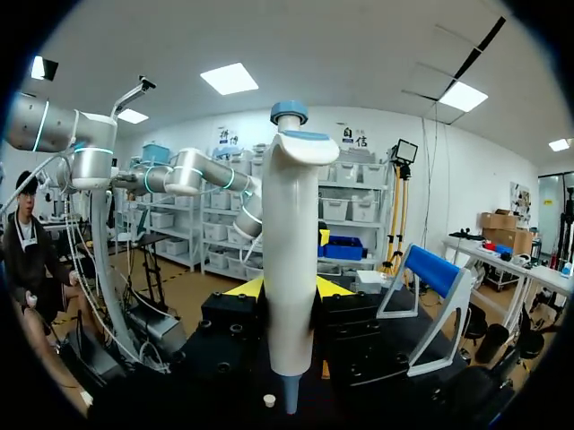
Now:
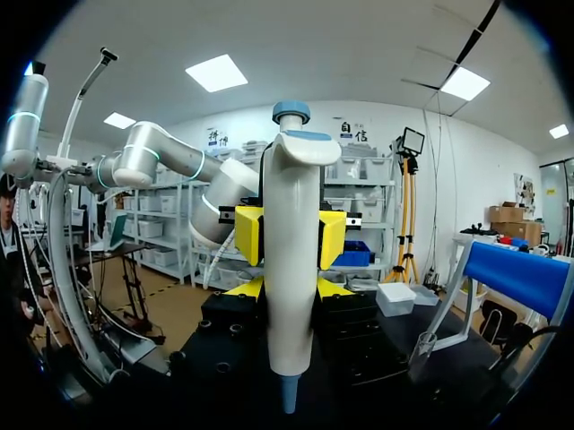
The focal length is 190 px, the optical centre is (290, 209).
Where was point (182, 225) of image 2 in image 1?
[194, 217]
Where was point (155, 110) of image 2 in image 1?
[169, 109]
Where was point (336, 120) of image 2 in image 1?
[339, 125]
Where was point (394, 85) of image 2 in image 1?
[394, 95]
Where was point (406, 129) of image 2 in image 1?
[400, 141]
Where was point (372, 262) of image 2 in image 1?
[364, 256]
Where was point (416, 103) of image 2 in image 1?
[415, 111]
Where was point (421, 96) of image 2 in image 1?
[420, 105]
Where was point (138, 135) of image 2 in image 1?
[185, 158]
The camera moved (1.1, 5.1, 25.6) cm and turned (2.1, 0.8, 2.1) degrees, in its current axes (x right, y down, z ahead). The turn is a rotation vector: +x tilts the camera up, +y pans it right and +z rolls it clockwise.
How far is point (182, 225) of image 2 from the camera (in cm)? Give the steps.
Same point in image 1: (194, 217)
Lens distortion: too large to triangulate
Depth ≈ 246.2 cm
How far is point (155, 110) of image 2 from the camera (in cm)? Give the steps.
Same point in image 1: (169, 109)
Lens distortion: too large to triangulate
Depth ≈ 223.1 cm
